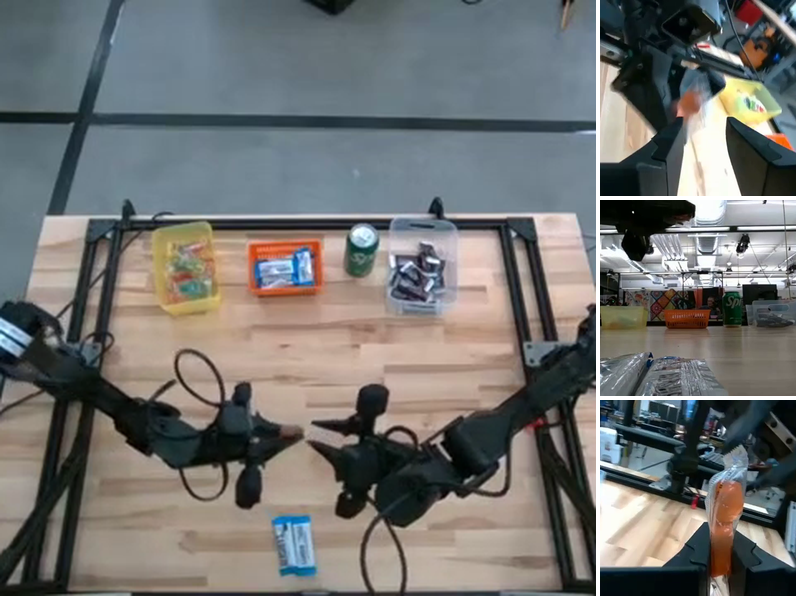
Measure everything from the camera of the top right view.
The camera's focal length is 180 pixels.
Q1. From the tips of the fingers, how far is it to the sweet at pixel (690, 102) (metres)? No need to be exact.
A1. ~0.04 m.

